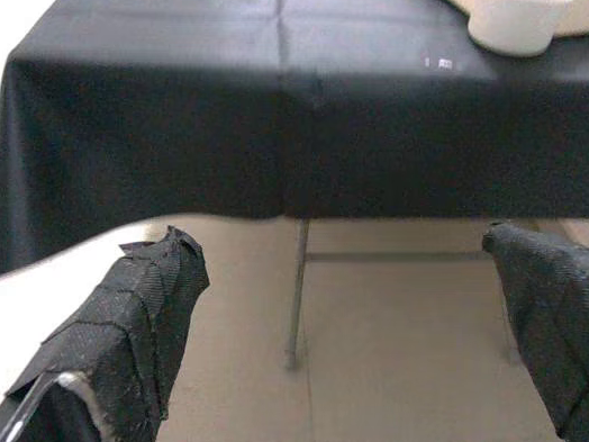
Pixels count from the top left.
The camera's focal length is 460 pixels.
Give the depth of the point at (136, 170) relative to the camera. (Unit: centimeters) A rough figure will do.
Around 26 cm.
What's the depth to the point at (168, 349)? (Unit: centimeters) A rough figure will do.
Around 8 cm.
From the camera's viewpoint, is the point at (497, 258) closer in than the point at (126, 19)?
Yes.
how much farther is the point at (177, 134) compared to the point at (164, 405)
(Unit: centimeters) A rough figure will do.
Around 17 cm.
Tell me how far into the scene the point at (227, 3) sits, measured from the camera. (Unit: centimeters) A rough figure will do.
Around 29 cm.
what's the real distance the point at (164, 405) to the point at (136, 170)
(Unit: centimeters) A rough figure will do.
Around 20 cm.
How far is the point at (177, 134) located from the point at (497, 258)? (Unit: centimeters) A rough figure will do.
Around 20 cm.
